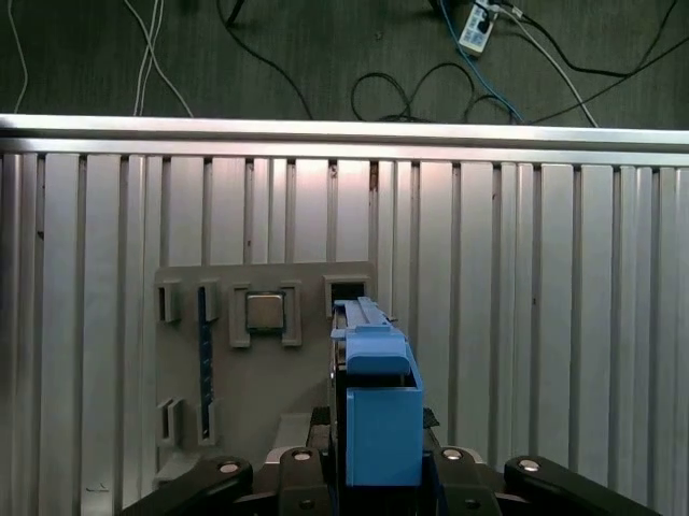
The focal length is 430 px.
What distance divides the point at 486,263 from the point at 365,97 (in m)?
0.97

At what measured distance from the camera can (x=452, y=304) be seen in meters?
0.42

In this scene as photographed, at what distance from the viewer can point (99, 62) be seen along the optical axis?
1.25m

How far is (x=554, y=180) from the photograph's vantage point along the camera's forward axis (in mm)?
417

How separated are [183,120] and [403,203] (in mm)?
226

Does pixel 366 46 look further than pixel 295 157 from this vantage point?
Yes

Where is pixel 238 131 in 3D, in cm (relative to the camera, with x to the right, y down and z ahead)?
(-9.9, -12.6, 40.9)

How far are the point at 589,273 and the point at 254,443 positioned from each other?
363 millimetres

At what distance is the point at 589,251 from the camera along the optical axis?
41.7cm

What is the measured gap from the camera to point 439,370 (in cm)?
41.2

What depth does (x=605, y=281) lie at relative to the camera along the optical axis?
0.42 m

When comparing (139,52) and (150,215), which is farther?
(139,52)

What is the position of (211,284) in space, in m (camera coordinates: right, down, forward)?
(-0.117, 0.019, 0.384)

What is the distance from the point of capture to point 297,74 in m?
1.25

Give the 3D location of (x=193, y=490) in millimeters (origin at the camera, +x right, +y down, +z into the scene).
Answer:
(-34, 52, 96)

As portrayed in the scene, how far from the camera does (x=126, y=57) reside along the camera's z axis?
4.085ft

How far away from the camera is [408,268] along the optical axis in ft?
1.36

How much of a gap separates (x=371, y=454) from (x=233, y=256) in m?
0.32

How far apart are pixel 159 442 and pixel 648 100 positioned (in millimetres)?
1567

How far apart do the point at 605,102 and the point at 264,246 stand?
4.335 ft

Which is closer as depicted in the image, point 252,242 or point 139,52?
point 252,242
